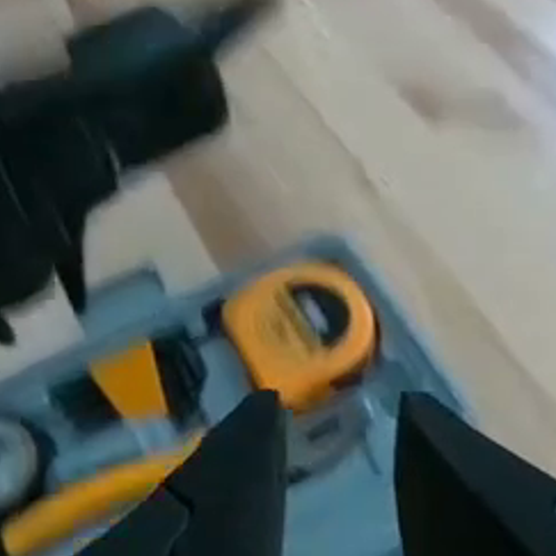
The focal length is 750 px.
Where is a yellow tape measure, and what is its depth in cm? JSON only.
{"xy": [300, 316], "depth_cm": 31.5}
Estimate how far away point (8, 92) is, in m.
0.224
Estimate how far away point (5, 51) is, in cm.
49.6
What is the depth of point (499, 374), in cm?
31.8
